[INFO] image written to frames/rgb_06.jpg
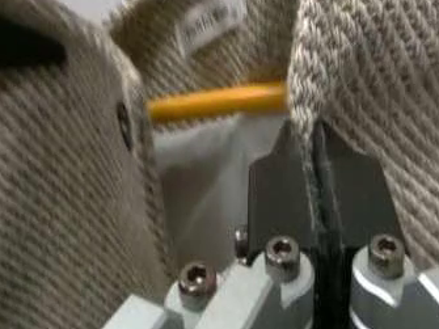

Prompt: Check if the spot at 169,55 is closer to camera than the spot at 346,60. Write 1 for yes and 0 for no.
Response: 0

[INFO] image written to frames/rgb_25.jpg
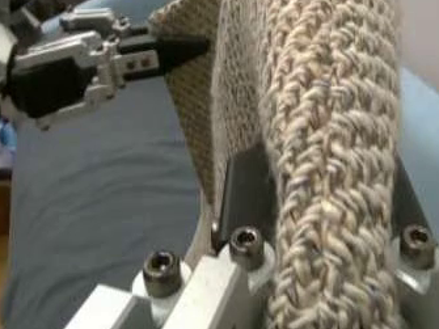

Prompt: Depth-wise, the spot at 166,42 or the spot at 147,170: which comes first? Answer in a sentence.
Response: Of the spot at 166,42 and the spot at 147,170, the lower depth value goes to the spot at 166,42.

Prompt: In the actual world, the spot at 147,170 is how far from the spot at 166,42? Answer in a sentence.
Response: Between the spot at 147,170 and the spot at 166,42, the distance is 764 mm.

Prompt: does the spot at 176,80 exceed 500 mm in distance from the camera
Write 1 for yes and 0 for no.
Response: 0

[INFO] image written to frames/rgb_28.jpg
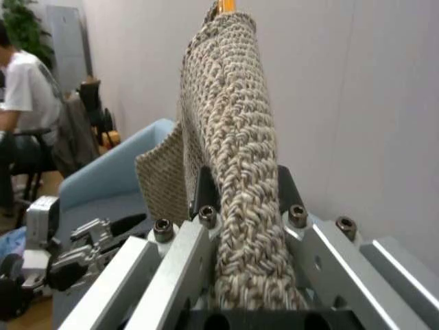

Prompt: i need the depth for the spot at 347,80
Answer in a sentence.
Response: From the lens, the spot at 347,80 is about 539 mm away.

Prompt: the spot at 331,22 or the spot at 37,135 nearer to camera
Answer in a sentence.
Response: Looking at the spot at 331,22 and the spot at 37,135, what sits nearer the lens is the spot at 331,22.

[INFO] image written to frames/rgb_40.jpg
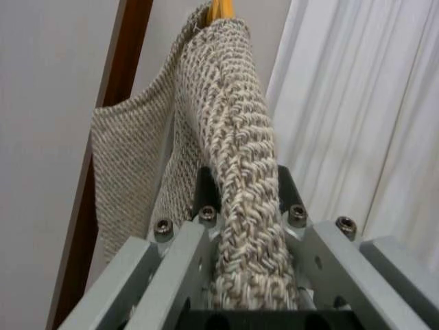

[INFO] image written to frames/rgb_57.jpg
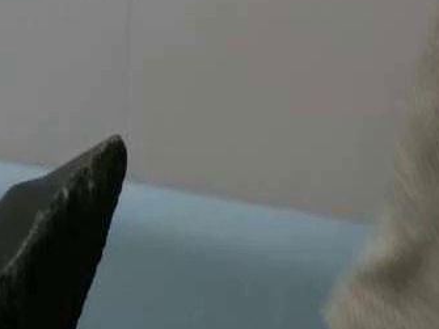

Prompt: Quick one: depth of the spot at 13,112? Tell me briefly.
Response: The depth at the spot at 13,112 is 826 mm.

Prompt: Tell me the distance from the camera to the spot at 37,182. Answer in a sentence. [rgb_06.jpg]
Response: The distance between the lens and the spot at 37,182 is 206 mm.

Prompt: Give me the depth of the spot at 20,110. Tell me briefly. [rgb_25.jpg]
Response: The spot at 20,110 sits 304 mm from the camera.

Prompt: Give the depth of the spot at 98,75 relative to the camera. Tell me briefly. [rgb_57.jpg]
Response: The depth of the spot at 98,75 is 771 mm.

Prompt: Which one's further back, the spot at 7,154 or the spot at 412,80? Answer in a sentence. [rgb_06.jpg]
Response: When the spot at 7,154 and the spot at 412,80 are compared by camera distance, the farther is the spot at 7,154.

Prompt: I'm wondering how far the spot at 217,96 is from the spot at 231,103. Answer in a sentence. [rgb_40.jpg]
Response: The distance separating the spot at 231,103 and the spot at 217,96 is roughly 10 mm.

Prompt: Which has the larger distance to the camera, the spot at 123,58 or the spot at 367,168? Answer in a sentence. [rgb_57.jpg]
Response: When the spot at 123,58 and the spot at 367,168 are compared by camera distance, the farther is the spot at 123,58.

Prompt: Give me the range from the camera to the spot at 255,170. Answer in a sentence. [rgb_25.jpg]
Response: Looking through the camera, the spot at 255,170 is about 116 mm away.

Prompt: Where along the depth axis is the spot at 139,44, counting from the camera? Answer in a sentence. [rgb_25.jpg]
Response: Seen from the camera, the spot at 139,44 lies at a depth of 300 mm.

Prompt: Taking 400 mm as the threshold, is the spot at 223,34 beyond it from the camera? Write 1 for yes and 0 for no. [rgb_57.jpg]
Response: 1

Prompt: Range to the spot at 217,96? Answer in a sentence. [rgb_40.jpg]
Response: The spot at 217,96 lies at roughly 125 mm from the camera.

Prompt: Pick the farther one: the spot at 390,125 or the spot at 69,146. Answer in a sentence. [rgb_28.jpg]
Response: In terms of distance to the camera, between the spot at 390,125 and the spot at 69,146 the larger belongs to the spot at 69,146.

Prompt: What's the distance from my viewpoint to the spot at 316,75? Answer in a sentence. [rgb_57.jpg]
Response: From the look of it, the spot at 316,75 is 641 mm from the camera.

